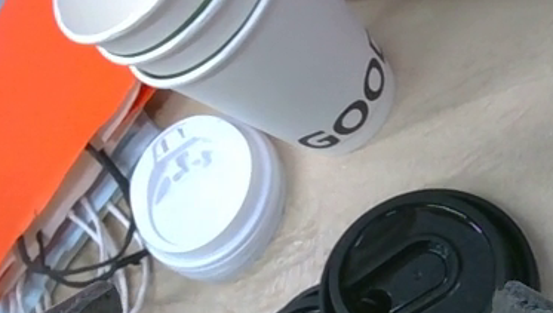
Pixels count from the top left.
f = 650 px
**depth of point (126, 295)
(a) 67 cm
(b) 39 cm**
b

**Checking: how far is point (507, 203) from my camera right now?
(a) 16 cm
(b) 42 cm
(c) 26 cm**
c

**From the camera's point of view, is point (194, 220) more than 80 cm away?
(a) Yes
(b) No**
b

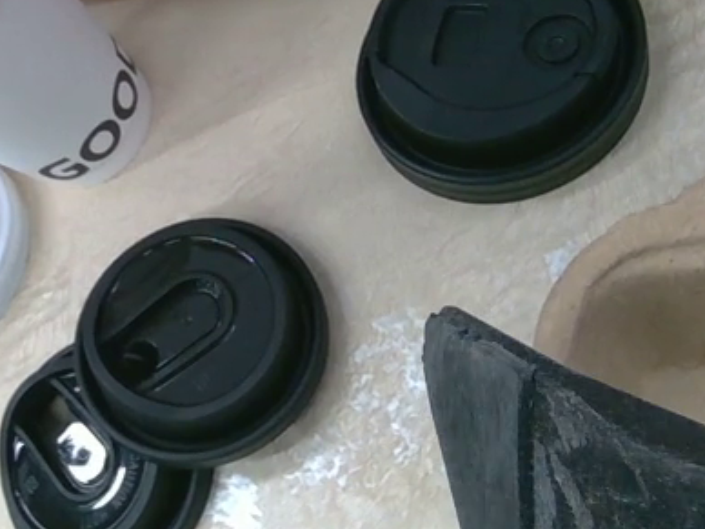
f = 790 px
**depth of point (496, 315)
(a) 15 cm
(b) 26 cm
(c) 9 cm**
b

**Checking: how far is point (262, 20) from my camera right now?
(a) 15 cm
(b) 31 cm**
b

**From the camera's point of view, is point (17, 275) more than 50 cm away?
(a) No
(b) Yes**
a

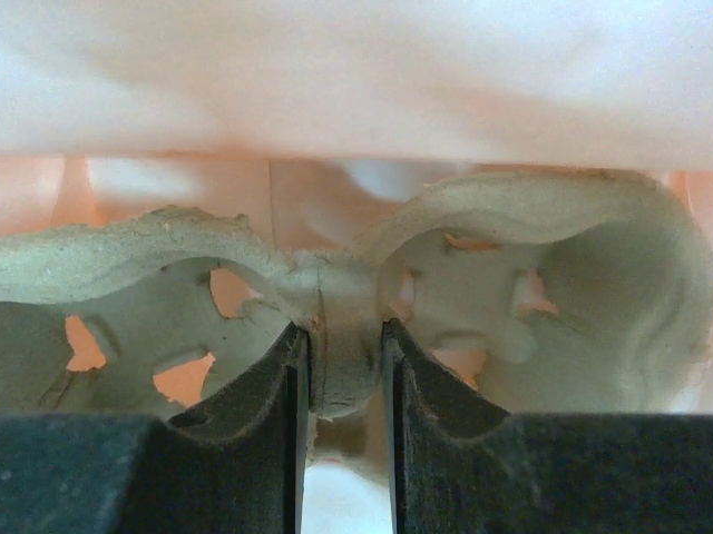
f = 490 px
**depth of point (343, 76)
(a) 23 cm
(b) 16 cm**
b

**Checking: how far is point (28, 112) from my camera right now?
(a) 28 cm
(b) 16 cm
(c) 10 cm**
b

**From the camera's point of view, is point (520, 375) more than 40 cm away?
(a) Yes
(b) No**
b

